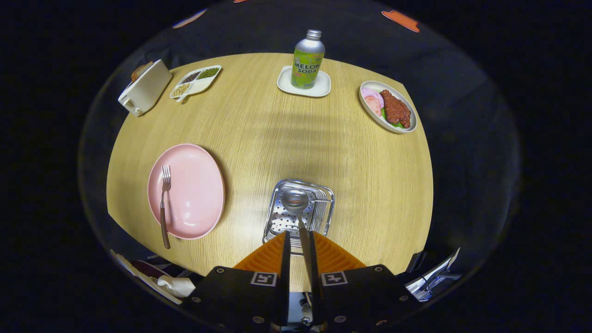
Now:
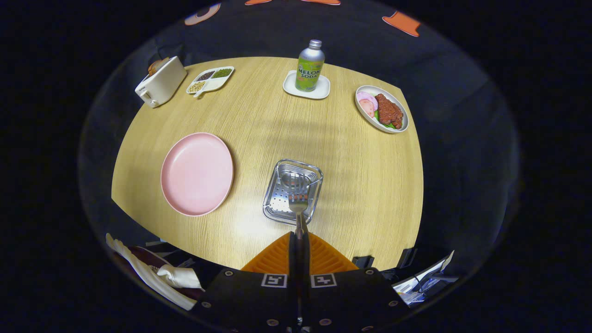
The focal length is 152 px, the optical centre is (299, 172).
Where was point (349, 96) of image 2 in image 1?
[353, 93]
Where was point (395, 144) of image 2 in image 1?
[404, 146]
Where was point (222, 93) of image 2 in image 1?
[208, 95]
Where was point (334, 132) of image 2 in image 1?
[339, 134]
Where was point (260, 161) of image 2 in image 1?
[255, 173]
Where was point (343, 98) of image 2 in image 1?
[346, 96]
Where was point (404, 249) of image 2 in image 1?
[413, 254]
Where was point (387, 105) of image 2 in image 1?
[394, 102]
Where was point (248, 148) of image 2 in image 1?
[240, 158]
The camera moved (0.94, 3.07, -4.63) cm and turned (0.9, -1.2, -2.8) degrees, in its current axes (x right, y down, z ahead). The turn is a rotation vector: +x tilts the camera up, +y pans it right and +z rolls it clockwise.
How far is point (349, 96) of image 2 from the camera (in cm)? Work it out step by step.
Same point in image 1: (353, 93)
Lens distortion: too large to triangulate
Depth by eye ≈ 38.2 cm
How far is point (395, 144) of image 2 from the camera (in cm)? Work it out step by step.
Same point in image 1: (404, 146)
Lens distortion: too large to triangulate
Depth by eye ≈ 35.9 cm
